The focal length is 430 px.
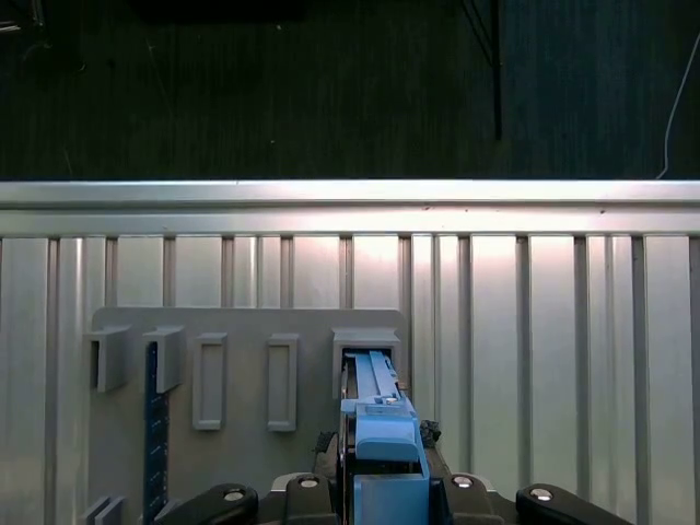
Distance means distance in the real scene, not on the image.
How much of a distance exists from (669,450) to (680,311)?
9.4 cm

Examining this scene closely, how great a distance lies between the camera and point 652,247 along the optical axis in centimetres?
29.2

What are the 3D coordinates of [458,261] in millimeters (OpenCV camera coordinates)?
(73, -4, 292)

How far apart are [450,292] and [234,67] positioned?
1058 mm

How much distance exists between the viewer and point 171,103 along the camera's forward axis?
1119 millimetres

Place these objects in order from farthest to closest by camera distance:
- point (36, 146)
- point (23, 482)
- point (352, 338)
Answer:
point (36, 146) > point (23, 482) > point (352, 338)

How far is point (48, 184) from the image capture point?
0.290 m

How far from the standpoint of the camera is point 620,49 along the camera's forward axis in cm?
114.1

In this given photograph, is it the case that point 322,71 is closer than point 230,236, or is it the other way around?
point 230,236

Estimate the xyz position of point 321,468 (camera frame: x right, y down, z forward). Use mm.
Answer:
(-9, 61, 130)

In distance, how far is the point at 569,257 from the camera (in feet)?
0.959

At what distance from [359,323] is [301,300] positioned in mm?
41

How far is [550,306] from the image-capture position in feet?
0.955

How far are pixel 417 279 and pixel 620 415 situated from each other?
165 millimetres

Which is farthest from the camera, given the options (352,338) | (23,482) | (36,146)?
(36,146)

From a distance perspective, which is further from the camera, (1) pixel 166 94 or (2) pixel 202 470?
(1) pixel 166 94

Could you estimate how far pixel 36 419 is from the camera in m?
0.285

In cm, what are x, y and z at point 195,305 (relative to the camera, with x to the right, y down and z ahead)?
(-10.3, 2.5, 28.7)

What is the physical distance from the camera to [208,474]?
276 mm

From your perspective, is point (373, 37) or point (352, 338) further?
point (373, 37)

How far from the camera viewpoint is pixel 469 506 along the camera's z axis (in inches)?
3.96

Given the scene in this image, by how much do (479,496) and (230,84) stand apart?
1.197 m

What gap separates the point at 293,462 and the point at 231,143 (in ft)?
3.242
